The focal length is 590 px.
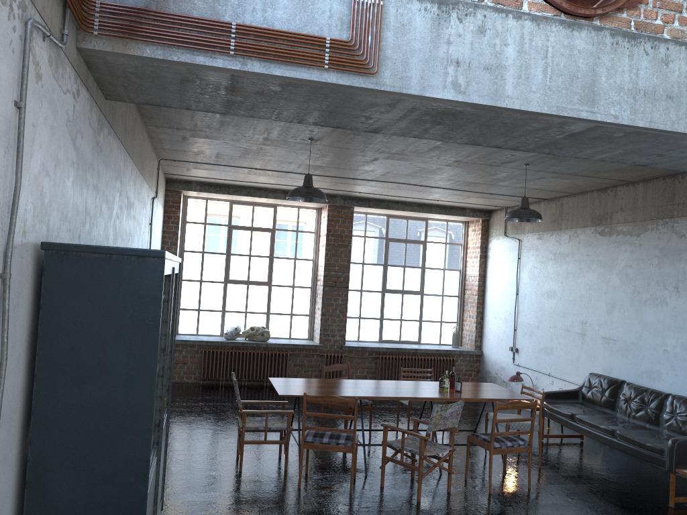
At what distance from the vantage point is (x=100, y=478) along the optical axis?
9.38 feet

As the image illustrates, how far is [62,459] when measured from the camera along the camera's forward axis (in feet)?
9.25

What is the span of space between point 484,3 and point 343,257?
27.7ft

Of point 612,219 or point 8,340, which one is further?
point 612,219

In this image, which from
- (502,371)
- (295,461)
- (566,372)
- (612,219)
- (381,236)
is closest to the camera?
(295,461)

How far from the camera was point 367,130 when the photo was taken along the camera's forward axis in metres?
4.83

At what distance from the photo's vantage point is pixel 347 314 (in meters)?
12.3

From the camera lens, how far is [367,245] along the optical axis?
13228 millimetres

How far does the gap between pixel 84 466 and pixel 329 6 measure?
9.66 ft

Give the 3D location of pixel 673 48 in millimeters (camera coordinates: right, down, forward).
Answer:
(2382, -1510, 4298)

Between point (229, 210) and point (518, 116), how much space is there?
29.8 feet

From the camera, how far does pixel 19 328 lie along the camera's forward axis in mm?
2694

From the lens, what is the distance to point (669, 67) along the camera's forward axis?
14.1 ft

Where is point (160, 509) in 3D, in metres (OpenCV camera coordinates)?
(-1.54, 2.13, 5.02)

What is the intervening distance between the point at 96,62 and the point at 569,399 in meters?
7.89

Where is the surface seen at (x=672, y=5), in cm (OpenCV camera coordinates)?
(245, -188, 443)

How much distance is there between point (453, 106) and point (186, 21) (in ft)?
5.89

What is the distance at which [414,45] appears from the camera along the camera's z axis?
3.84 metres

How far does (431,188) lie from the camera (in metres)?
10.5

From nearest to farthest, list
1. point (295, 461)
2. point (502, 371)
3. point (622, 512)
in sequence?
1. point (622, 512)
2. point (295, 461)
3. point (502, 371)

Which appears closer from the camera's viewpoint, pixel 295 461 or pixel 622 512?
pixel 622 512

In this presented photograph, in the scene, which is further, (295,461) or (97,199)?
(295,461)

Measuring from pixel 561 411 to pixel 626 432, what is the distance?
46.8 inches
